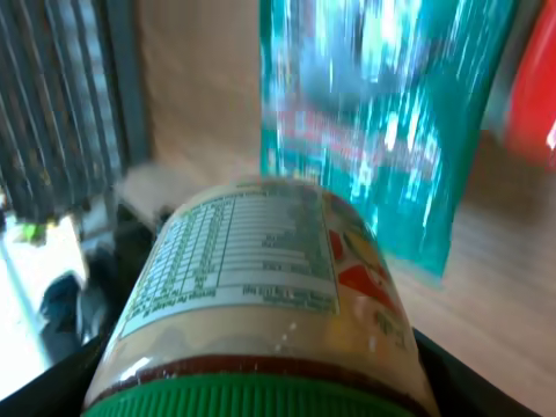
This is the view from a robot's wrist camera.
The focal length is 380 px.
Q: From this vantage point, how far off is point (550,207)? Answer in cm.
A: 18.0
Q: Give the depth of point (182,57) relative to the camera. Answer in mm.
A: 383
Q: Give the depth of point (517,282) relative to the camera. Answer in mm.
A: 203
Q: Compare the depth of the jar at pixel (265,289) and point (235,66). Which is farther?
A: point (235,66)
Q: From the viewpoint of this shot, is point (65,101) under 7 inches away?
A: No
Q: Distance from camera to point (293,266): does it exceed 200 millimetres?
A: No
